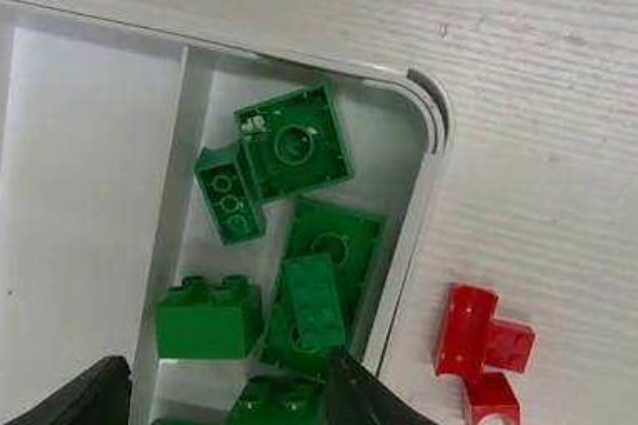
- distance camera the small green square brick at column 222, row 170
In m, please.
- Around 0.225 m.
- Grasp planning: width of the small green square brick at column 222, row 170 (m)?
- About 0.020 m, judging by the image.
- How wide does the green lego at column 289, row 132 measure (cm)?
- Close to 3.1 cm.
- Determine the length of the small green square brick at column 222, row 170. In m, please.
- About 0.035 m.
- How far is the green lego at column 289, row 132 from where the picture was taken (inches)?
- Approximately 8.4 in.
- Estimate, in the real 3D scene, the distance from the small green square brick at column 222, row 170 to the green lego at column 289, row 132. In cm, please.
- Just about 2.7 cm.
